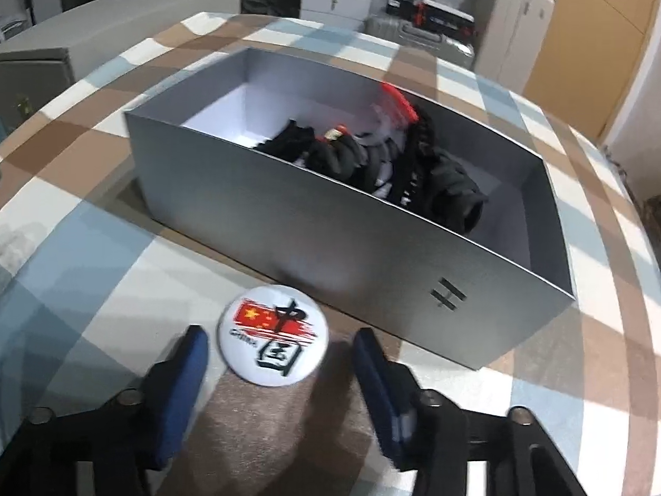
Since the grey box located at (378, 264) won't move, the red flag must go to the right in the image to meet it.
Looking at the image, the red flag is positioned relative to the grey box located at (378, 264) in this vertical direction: down.
